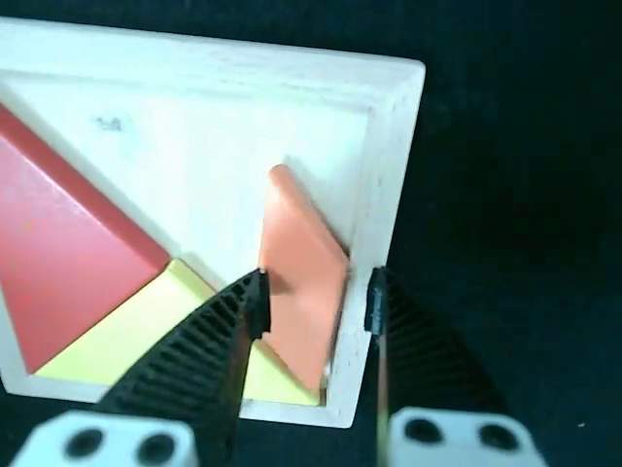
Question: What's the depth of pixel (277, 158) in this frame?
Answer: 4.5 inches

Question: What distance is the orange parallelogram at (301, 291) from the camera at?
Answer: 5.1 inches

Question: How far does the camera sit from pixel (89, 198)?
Answer: 4.7 inches

Question: Which of pixel (256, 396) and pixel (41, 122) is at the greater distance from the camera?
Answer: Pixel (256, 396)

Question: Between pixel (41, 122) and the orange parallelogram at (301, 291), how far is it?
Answer: 3.2 inches

Question: Pixel (413, 265) — depth?
Answer: 5.2 inches

